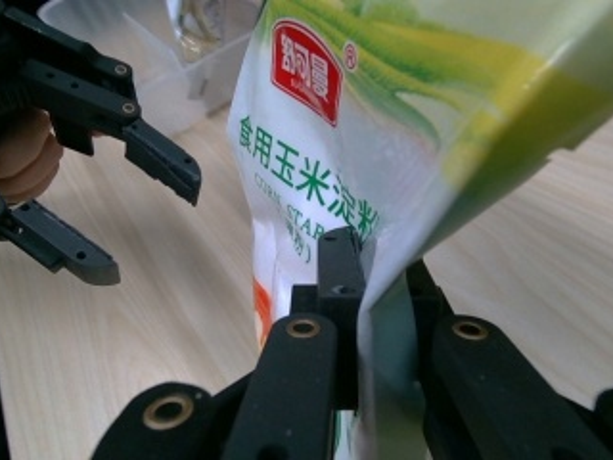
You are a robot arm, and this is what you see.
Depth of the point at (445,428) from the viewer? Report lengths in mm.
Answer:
65 mm
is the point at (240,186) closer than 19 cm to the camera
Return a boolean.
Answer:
False
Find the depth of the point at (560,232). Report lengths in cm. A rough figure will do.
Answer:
22 cm
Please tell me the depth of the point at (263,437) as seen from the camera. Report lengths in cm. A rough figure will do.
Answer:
5 cm
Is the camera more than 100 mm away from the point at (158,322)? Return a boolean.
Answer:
True
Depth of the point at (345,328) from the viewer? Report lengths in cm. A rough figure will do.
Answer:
8 cm
